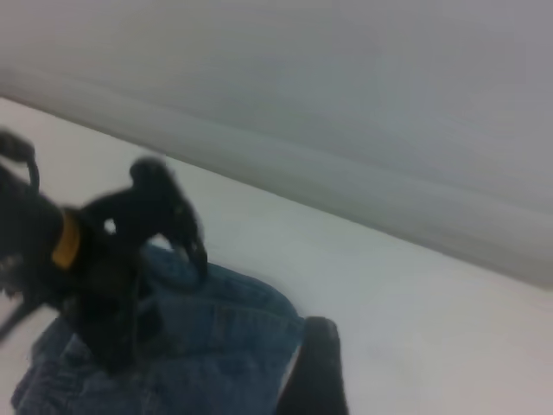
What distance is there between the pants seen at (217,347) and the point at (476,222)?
roughly 38.4 cm

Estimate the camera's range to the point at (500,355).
roughly 61.3 cm

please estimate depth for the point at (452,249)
roughly 73.4 cm

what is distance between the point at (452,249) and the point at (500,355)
roughly 16.7 cm

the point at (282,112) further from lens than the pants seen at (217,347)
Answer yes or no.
yes

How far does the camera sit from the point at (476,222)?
roughly 71.3 cm

